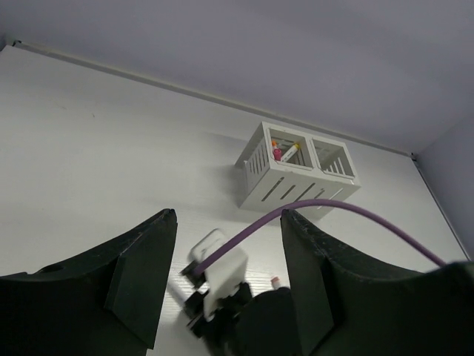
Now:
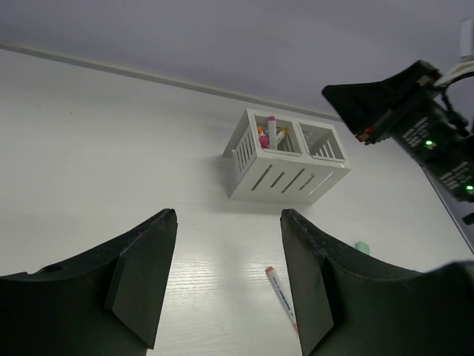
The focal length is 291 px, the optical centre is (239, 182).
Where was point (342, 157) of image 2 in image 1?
[352, 174]
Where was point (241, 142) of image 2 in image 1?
[254, 153]
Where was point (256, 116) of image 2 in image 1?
[271, 130]
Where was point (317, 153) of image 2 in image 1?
[327, 169]
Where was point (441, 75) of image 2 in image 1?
moved
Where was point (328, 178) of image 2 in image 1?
[337, 194]
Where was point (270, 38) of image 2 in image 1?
[288, 56]
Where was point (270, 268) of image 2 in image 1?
[276, 279]
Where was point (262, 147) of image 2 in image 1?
[275, 159]
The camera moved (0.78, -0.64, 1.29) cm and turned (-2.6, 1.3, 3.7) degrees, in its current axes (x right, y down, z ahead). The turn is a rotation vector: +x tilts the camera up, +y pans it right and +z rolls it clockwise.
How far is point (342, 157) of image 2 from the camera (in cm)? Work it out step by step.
In image 1: (352, 174)
Lens distortion: small
Without the rotation = (352, 174) rotated by (2.6, -1.3, -3.7) degrees = (344, 154)
Disparity in y = 154 - 157 = -3 px, too small to triangulate
Depth by eye ~ 51.7 cm
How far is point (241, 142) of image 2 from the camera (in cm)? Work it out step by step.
In image 1: (254, 153)
Lens distortion: small
Without the rotation = (254, 153) rotated by (2.6, -1.3, -3.7) degrees = (245, 139)
Disparity in x = 245 - 241 = 4 px, too small to triangulate
Depth by eye ~ 52.6 cm
